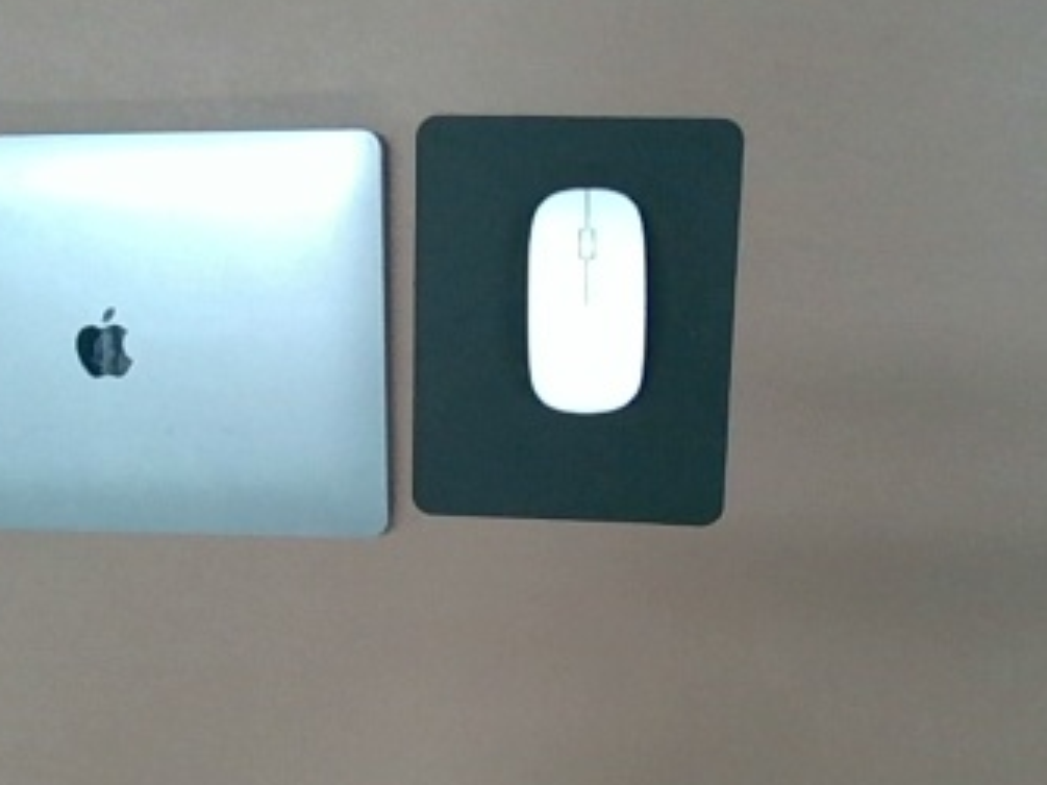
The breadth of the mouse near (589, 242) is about 5.8 cm.
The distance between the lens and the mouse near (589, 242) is 59.9 cm.
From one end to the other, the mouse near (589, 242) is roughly 11.2 cm.
